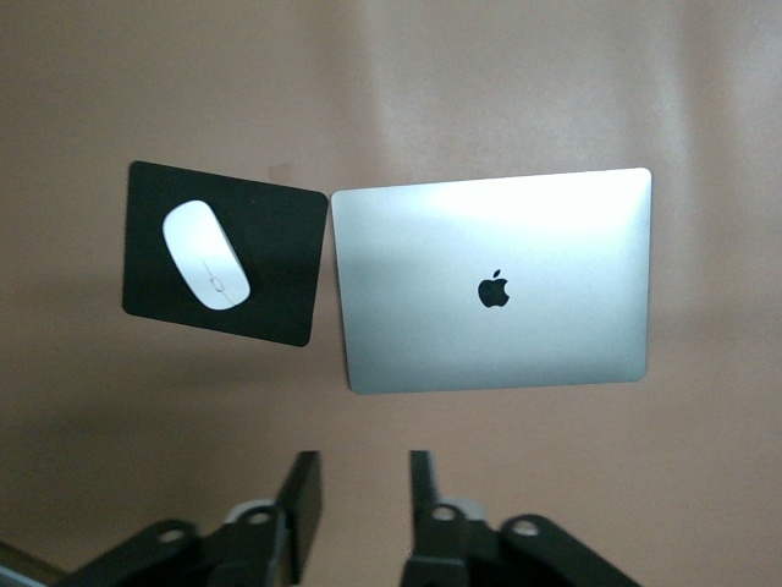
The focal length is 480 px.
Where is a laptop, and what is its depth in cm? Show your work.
Position in the image: (508, 281)
Edges: (339, 295), (648, 273)
Size in pixels = sqrt((648 - 339)^2 + (295 - 273)^2) = 310 px
Physical size ≈ 30.4 cm
Distance = focal length * physical size / size in pixels = 480 * 30.4 / 310 = 47.1 cm
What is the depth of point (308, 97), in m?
0.449
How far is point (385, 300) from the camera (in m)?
0.480
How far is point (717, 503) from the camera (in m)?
0.505
